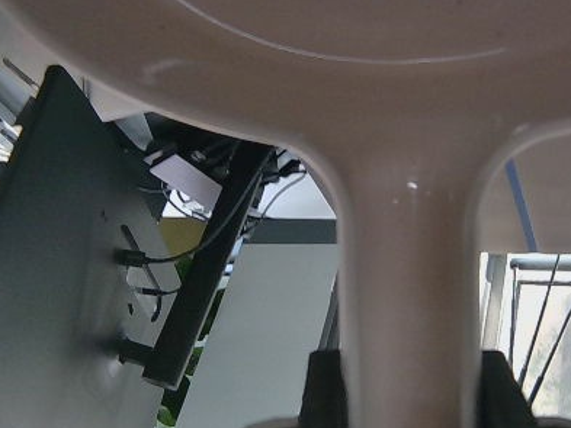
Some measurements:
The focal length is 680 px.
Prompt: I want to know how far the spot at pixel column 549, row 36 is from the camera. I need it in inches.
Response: 6.6

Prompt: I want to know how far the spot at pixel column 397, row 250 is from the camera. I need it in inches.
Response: 5.3

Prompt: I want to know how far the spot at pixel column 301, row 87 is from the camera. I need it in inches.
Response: 6.4

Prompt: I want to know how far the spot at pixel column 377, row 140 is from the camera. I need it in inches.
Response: 5.5

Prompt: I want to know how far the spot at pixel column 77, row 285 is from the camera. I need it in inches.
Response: 28.3

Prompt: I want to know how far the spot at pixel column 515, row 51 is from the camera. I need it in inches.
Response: 6.6

